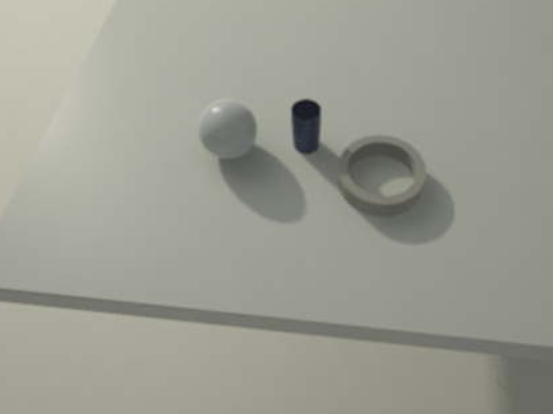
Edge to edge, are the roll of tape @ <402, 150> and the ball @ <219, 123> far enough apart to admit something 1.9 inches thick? Yes.
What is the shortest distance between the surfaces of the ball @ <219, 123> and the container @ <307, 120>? 1.5 inches.
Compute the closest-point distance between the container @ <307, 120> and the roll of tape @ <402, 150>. 1.4 inches.
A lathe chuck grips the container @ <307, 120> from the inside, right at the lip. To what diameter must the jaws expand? 1.2 inches.
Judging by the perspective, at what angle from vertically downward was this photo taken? 35 degrees.
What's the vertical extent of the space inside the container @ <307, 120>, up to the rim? 2.2 inches.
